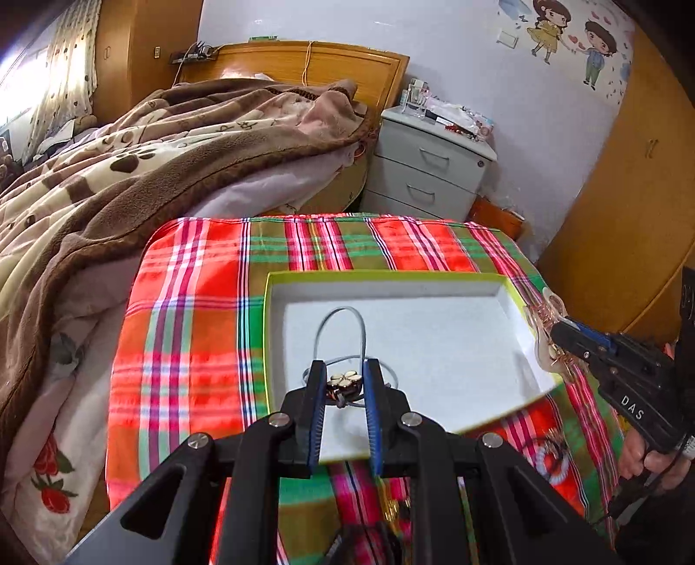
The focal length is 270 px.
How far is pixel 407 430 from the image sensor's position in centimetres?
7.1

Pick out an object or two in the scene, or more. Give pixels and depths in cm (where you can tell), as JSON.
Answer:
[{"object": "grey nightstand", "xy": [428, 167], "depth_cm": 77.9}, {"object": "brown blanket", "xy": [130, 165]}, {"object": "gold clover charm", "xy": [343, 380], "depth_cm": 12.3}]

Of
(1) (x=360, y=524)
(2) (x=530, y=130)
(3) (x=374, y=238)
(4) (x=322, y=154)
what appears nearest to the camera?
(1) (x=360, y=524)

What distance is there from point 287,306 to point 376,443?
0.590 ft

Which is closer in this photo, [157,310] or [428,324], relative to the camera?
[157,310]

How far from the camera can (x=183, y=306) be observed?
0.208 m

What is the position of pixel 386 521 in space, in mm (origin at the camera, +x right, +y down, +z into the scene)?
(30, 153, 135)

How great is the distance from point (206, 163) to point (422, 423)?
0.499 metres

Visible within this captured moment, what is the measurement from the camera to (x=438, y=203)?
0.852 metres

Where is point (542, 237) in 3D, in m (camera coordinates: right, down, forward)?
(1.082, -0.337, 1.134)

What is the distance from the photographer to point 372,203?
0.939 meters

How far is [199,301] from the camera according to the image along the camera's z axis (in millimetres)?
215

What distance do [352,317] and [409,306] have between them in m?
0.063

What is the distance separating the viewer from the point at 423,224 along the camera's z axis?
0.372m

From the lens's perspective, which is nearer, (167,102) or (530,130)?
(167,102)

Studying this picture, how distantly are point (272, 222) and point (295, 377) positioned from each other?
0.196m

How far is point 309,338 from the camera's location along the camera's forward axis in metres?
0.220

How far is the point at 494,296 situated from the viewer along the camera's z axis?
30.1cm
